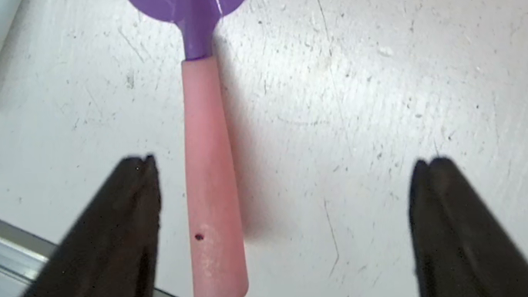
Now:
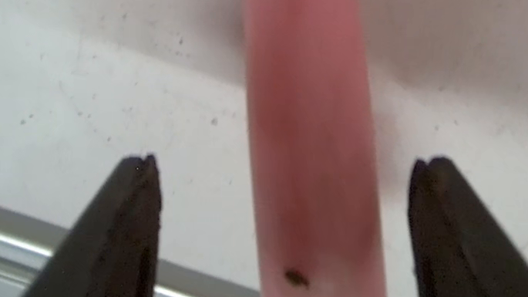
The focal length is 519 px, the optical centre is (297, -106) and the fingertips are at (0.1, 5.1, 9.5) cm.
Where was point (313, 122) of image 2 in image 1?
[202, 167]
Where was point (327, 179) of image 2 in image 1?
[210, 193]
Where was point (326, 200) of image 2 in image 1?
[210, 202]
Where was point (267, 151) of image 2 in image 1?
[190, 184]
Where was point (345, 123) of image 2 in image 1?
[217, 169]
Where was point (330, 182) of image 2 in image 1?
[212, 194]
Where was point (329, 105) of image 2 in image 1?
[210, 161]
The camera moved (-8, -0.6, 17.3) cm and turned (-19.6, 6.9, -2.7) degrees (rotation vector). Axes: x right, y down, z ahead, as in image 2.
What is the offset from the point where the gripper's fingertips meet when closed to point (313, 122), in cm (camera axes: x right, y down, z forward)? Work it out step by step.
In image 1: (202, 167)
Lens distortion: small
With the camera's turn undone = (202, 167) rotated by (19.6, -6.9, 2.7) degrees = (141, -33)
Disparity in x = 141 - 313 = -172 px
Pixels from centre = 141 - 297 = -156 px
Depth = (focal length * move right - pixels from centre * move ahead) / disparity = (519 * (-8) - (-156) * 17.3) / (-172) = (-4152 - (-2698.8)) / (-172) = -1453.2 / (-172) = 8.4 cm
Right of the camera ≈ 0.3 cm
Down from the camera ≈ 3.5 cm
From the fingertips = (right, down, depth) - fingertips = (0.3, 3.5, 8.4) - (0.1, 5.1, 9.5) = (0.2, -1.6, -1.1) cm
Would the fingertips close on that exact spot? no
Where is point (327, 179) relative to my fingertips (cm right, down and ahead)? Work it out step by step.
In image 1: (210, 193)
Lens distortion: small, but non-square pixels can throw off triangulation
Depth by eye ≈ 8.7 cm
Right of the camera ≈ 0.5 cm
Down from the camera ≈ 4.5 cm
From the fingertips = (right, down, depth) - fingertips = (0.5, 4.5, 8.7) - (0.1, 5.1, 9.5) = (0.4, -0.6, -0.8) cm
Would the fingertips close on that exact spot? yes
